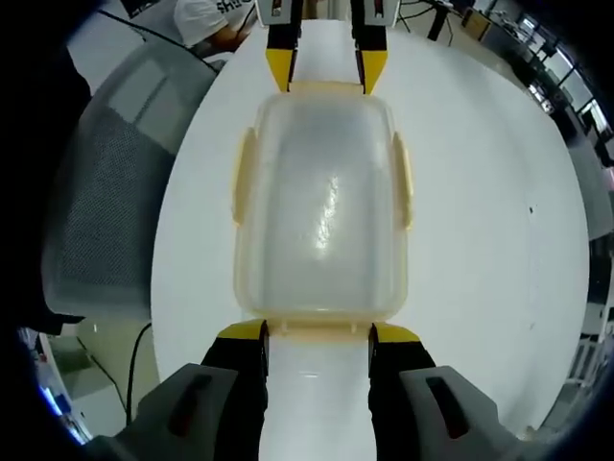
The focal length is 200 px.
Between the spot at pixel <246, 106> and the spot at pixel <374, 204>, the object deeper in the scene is the spot at pixel <246, 106>.
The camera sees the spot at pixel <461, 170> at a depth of 21.5 centimetres.
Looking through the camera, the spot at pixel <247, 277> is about 20.0 centimetres away.
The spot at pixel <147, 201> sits 22.8 centimetres from the camera.
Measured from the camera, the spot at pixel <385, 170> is 21.0 centimetres away.
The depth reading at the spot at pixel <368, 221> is 19.8 centimetres.
